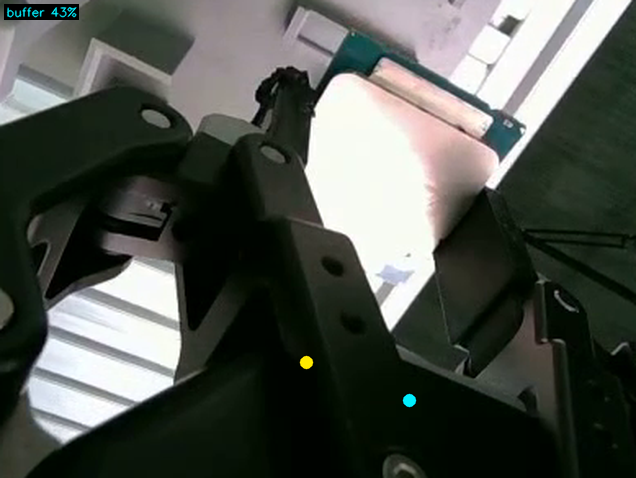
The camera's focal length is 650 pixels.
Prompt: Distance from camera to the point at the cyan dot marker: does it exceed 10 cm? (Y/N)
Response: N

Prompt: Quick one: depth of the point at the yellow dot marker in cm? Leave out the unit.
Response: 7.7

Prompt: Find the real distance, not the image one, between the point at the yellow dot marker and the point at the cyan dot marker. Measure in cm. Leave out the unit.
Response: 1.3

